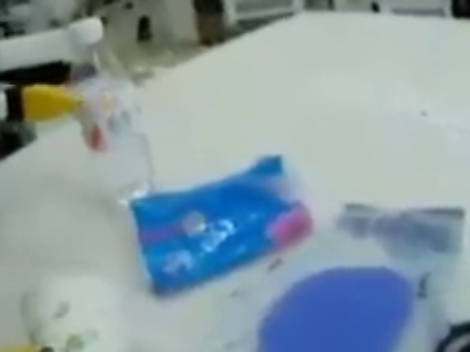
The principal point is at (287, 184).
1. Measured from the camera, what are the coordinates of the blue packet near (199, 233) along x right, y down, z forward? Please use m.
(-0.070, 0.046, 0.303)
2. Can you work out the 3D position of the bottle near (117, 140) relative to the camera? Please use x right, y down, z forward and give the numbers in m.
(-0.155, -0.027, 0.345)
